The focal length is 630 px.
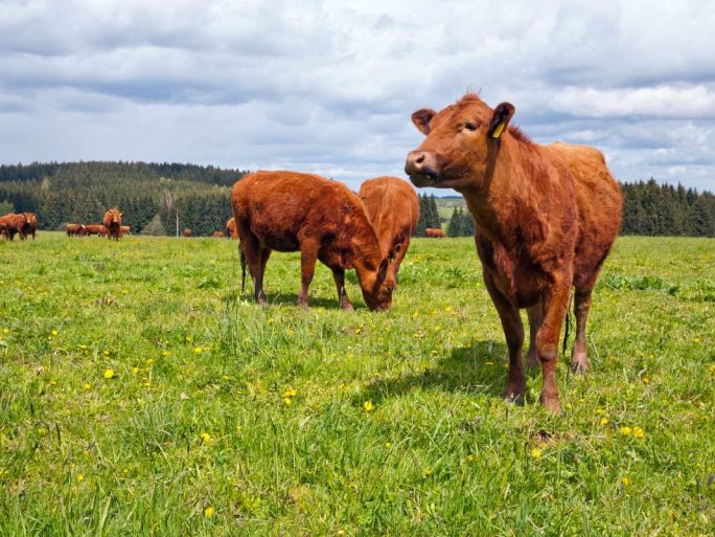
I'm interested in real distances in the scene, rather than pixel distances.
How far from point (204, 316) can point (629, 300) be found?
8014 millimetres

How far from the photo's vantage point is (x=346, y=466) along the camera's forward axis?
13.7ft

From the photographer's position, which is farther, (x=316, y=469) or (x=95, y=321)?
(x=95, y=321)

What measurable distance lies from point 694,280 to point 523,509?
1346cm

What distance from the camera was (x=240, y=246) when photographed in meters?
13.2

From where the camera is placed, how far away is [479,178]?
5.39 metres

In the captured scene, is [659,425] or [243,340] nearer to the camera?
[659,425]

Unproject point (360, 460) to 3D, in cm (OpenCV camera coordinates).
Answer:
(2, 130, 425)

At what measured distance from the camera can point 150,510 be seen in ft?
11.1

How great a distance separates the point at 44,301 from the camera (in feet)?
34.0

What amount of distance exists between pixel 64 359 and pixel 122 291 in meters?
6.11

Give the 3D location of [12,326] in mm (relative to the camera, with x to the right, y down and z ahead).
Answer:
(-4494, 748, 8118)

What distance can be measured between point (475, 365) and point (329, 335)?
2.10m

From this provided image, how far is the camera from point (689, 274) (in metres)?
16.8

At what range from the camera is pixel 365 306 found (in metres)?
12.6

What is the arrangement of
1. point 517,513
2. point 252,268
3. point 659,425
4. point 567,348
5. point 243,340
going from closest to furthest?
point 517,513, point 659,425, point 243,340, point 567,348, point 252,268

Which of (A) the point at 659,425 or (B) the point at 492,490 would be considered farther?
(A) the point at 659,425

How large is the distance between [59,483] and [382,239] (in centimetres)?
1026

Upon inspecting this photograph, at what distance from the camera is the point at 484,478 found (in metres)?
4.06

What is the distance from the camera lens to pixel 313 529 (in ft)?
11.7

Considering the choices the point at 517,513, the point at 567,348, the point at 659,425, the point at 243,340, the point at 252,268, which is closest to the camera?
the point at 517,513

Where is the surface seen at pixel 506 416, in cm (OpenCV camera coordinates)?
(122, 121, 514)

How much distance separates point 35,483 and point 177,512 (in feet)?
3.55
